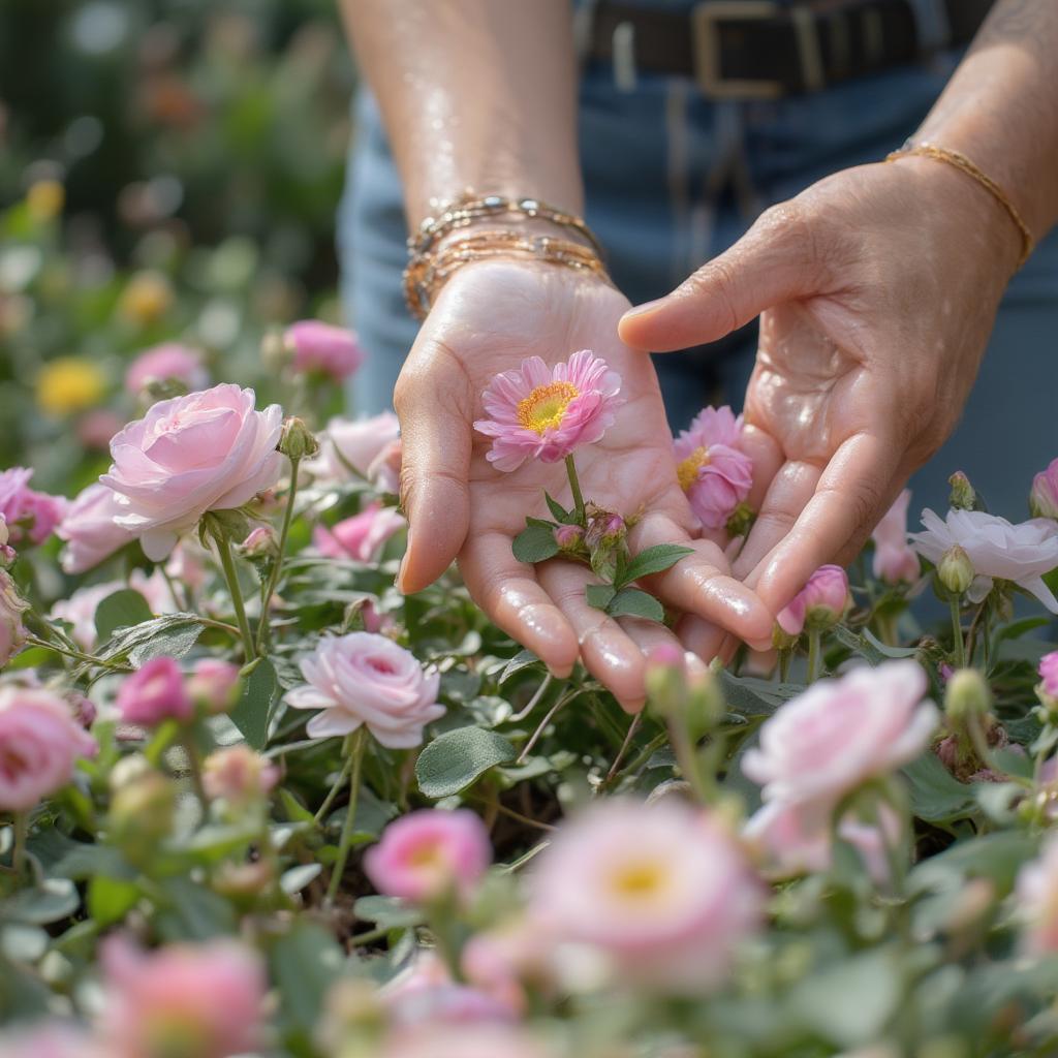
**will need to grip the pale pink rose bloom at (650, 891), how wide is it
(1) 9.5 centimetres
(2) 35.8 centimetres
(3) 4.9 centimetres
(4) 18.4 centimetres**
3

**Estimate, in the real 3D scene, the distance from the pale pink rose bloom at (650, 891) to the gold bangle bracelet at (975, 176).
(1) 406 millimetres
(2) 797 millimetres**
1

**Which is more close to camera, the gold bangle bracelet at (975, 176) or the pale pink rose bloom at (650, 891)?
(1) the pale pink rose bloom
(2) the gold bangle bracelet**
1

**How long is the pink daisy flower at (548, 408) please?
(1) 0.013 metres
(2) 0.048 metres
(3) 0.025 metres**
2

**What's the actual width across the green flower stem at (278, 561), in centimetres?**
0.3 centimetres

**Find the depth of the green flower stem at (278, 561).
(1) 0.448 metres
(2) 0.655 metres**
2

